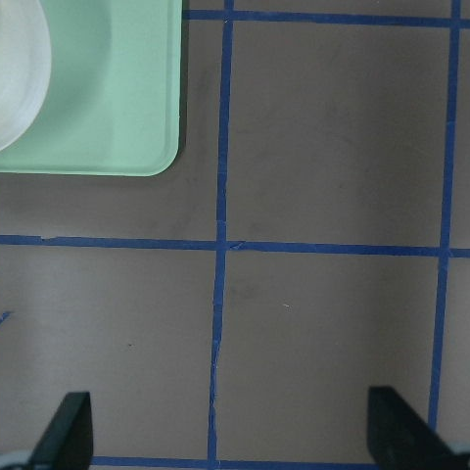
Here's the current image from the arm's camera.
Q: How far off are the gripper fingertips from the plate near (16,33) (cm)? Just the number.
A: 44.7
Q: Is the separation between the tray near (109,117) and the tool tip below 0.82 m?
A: yes
